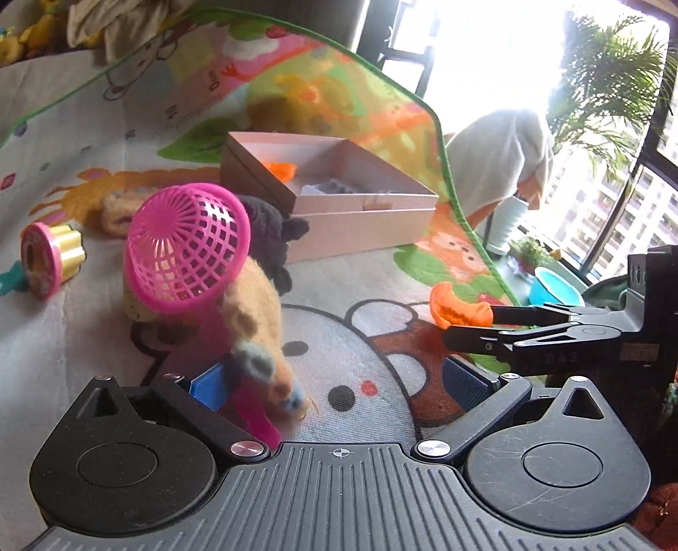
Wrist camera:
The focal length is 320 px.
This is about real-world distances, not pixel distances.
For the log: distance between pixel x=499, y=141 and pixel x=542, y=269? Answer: I get 0.883m.
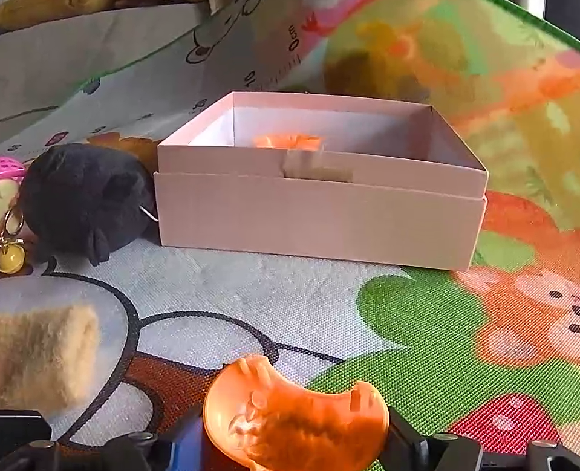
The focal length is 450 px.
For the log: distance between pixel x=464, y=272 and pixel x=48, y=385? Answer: I get 0.242m.
